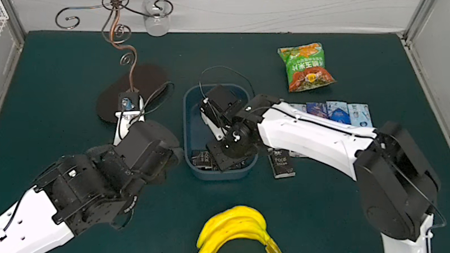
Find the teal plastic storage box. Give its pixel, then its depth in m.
(197, 134), 1.012 m
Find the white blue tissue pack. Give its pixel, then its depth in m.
(359, 114), 1.026 m
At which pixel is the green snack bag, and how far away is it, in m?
(306, 67), 1.097 m
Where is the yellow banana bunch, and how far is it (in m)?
(246, 222), 0.822 m
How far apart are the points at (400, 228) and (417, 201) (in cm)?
4.3
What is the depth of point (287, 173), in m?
0.933
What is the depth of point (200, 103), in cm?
76.7
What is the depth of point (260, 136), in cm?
66.7
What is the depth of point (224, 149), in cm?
80.0
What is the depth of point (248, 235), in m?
0.842
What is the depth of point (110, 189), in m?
0.488
